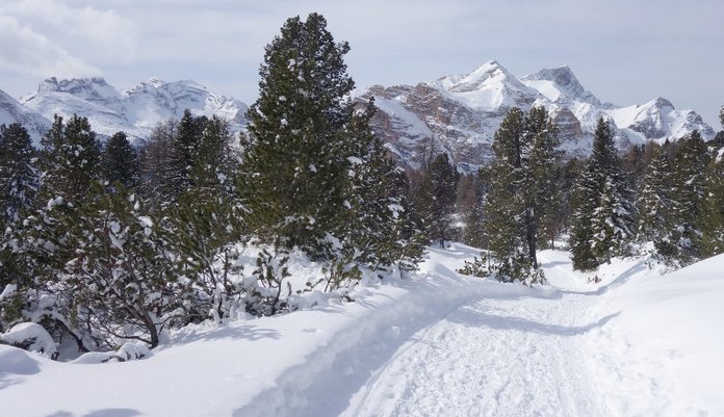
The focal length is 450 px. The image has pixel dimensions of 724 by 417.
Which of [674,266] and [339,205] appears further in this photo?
[674,266]

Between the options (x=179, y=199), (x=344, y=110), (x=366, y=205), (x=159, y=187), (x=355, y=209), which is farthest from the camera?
(x=159, y=187)

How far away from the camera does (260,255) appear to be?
886cm

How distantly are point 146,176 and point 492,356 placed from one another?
72764 mm

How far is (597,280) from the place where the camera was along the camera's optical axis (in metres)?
30.4

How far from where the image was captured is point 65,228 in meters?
8.19

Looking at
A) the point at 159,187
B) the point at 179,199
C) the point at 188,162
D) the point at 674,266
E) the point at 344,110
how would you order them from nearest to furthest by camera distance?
the point at 179,199 → the point at 344,110 → the point at 674,266 → the point at 188,162 → the point at 159,187

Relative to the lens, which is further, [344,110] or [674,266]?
[674,266]

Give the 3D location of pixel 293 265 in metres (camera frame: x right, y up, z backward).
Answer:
(-2.20, -1.84, -14.61)

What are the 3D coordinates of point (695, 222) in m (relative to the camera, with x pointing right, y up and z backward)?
(20.09, -0.81, -27.62)

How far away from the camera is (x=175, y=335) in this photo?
7945 millimetres

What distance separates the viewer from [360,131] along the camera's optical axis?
16924 millimetres

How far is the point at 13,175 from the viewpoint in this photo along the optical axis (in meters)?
35.6

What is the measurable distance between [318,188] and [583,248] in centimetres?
2605

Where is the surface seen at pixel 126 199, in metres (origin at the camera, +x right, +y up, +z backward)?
(-3.93, 0.16, -7.54)

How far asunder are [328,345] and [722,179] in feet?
80.3

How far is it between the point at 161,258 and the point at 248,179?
693 cm

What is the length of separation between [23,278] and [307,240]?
27.5 ft

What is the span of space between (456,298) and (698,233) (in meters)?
23.5

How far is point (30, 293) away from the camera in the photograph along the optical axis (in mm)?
7164

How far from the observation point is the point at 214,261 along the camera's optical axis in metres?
8.63

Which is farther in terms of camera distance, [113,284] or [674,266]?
[674,266]

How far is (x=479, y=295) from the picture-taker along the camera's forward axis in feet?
50.4
